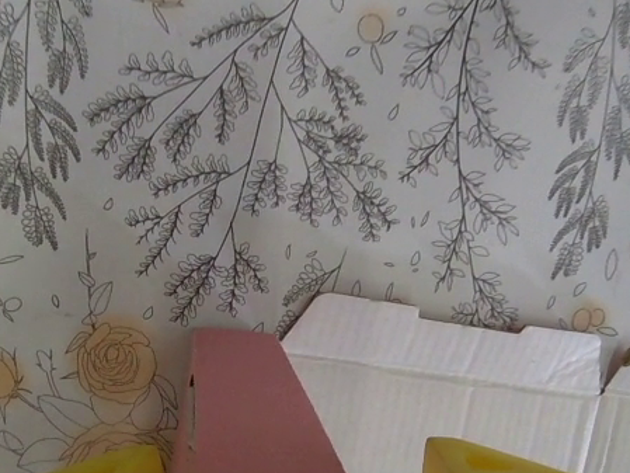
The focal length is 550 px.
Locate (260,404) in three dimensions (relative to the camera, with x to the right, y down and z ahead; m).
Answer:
(-0.012, 0.038, 0.120)

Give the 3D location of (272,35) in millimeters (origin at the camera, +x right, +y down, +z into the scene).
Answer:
(-14, -64, 178)

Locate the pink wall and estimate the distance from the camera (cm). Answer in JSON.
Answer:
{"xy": [263, 451], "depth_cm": 9.8}

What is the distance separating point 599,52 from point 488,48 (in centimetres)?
4.1

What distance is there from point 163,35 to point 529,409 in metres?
0.18

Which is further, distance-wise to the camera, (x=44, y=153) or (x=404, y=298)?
(x=404, y=298)

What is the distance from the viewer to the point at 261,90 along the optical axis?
0.18m

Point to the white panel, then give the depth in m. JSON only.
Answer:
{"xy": [472, 395], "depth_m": 0.202}

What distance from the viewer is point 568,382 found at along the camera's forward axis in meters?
0.21

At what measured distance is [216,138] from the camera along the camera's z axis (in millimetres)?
177

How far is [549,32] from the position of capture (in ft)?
0.64

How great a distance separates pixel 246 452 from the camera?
9.6 cm

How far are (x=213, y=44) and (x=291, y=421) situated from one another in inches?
4.74

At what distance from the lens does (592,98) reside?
0.20 metres

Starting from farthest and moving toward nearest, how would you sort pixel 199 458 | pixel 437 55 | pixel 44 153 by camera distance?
pixel 437 55 > pixel 44 153 > pixel 199 458

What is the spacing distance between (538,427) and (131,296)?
158mm

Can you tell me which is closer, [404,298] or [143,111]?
[143,111]

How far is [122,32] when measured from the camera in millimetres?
169

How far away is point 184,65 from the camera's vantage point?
0.17m
